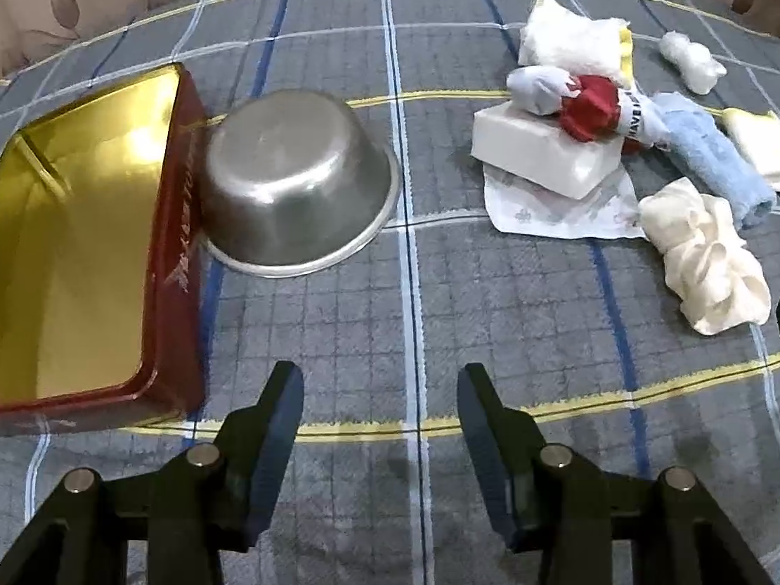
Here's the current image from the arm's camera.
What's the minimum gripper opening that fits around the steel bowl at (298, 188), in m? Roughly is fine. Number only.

0.11

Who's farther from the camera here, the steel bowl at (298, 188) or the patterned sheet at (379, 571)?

steel bowl

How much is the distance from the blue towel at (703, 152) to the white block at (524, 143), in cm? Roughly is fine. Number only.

14

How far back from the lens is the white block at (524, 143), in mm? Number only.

208

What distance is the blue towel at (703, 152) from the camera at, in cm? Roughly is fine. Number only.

22

